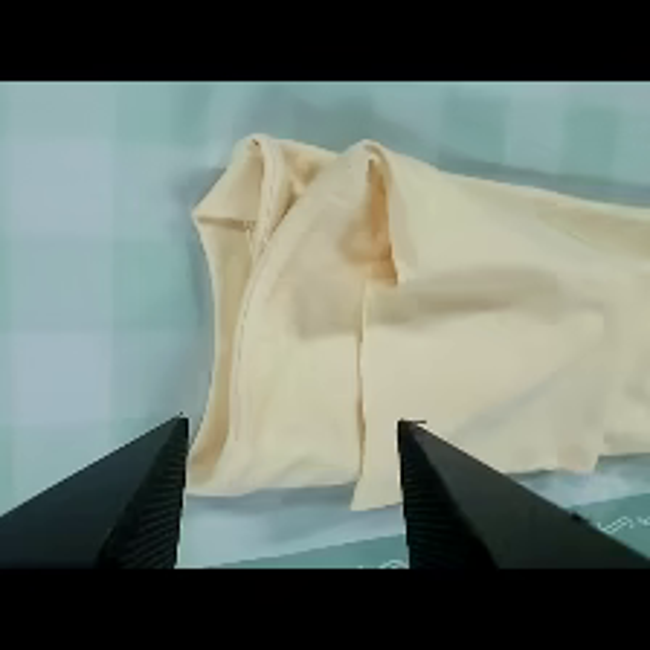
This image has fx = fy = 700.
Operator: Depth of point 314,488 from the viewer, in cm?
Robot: 35.1 cm.
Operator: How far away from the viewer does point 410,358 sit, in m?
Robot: 0.360 m.
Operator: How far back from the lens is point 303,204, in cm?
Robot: 32.0 cm.
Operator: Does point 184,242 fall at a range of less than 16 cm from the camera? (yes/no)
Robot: No.
